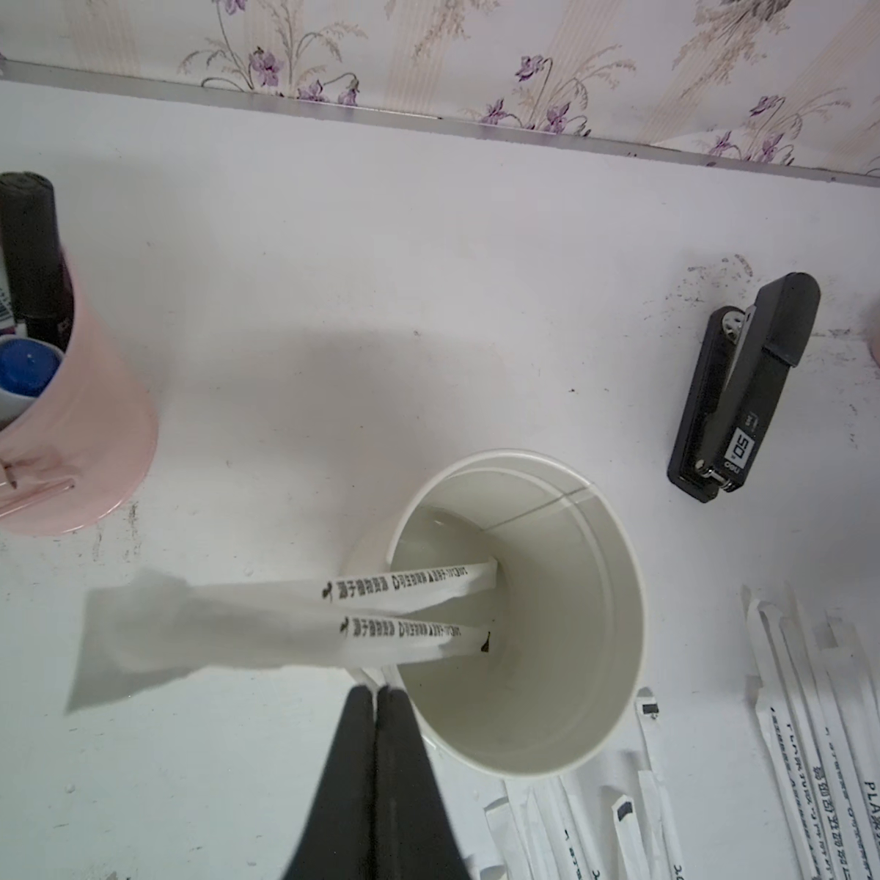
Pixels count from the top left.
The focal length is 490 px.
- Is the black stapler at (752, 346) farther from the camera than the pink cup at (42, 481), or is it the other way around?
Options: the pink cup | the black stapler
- the black stapler
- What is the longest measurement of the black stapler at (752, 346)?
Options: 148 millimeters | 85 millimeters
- 148 millimeters
